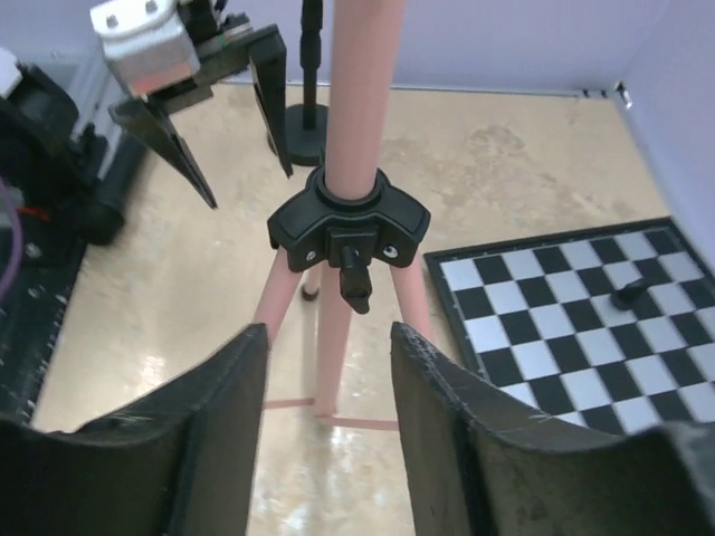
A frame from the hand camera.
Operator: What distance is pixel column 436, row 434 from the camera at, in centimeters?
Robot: Approx. 8.2 cm
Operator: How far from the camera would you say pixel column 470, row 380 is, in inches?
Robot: Approx. 3.9 in
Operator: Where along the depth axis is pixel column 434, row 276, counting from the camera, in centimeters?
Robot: Approx. 51.9 cm
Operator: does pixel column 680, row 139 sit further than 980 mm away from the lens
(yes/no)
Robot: No
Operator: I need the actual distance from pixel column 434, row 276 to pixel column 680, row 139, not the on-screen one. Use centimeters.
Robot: Approx. 41.6 cm
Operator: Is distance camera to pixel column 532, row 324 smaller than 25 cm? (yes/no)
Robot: No
